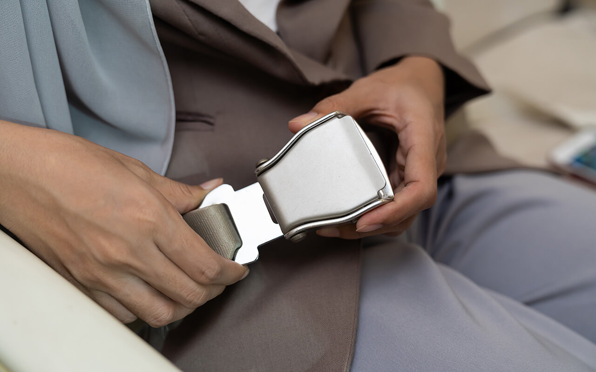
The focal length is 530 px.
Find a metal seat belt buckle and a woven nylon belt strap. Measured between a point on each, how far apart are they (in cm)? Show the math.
Metal seat belt buckle: at (299, 189), depth ≈ 28.9 cm
Woven nylon belt strap: at (215, 229), depth ≈ 29.6 cm
Difference across the image ≈ 5.2 cm
Depth difference = 29.6 − 28.9 = 0.7 cm
Total distance = √(difference across the image² + depth difference²) = √(5.2² + 0.7²) = 5.2 cm
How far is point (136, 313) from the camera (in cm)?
28.3
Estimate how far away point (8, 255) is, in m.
0.250
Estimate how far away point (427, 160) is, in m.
0.313
